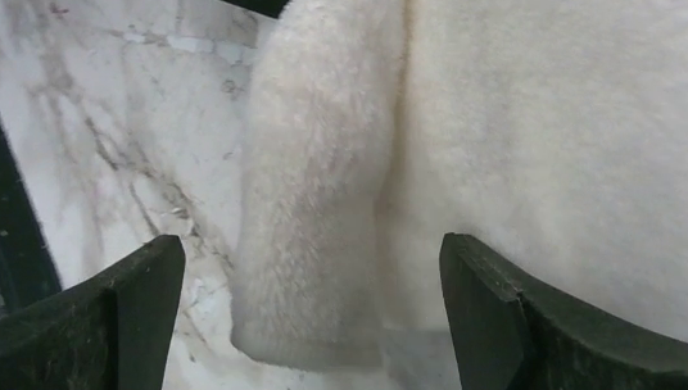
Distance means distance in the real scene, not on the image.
range pixel (656, 220) to pixel (372, 250) - 71 millimeters
distance to pixel (416, 10) minus distance to pixel (297, 209) - 23 millimeters
distance from camera to pixel (570, 33) - 137 millimeters
farther one between pixel (372, 250) and pixel (656, 220) - Pixel (372, 250)
